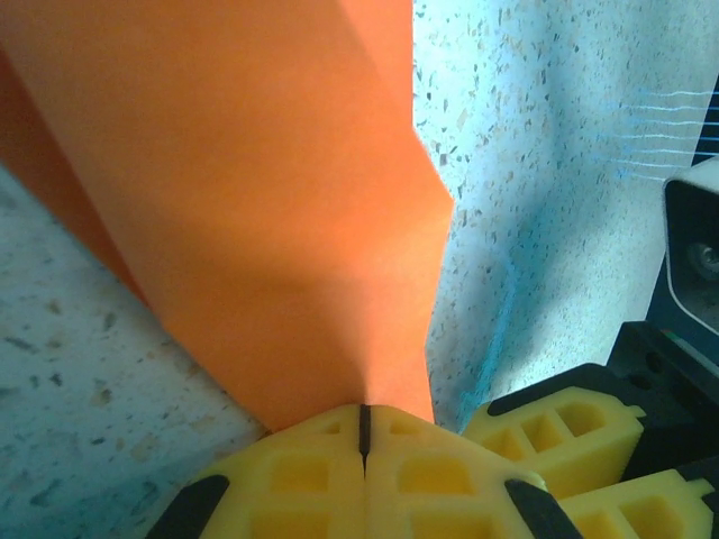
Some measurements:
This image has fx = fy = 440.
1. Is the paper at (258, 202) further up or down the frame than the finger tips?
The paper at (258, 202) is further up in the frame.
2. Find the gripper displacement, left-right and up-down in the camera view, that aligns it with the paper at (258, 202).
Move 1.5 cm left and 5.3 cm up to align with the paper.
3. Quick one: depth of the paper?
It's 6.1 cm away.
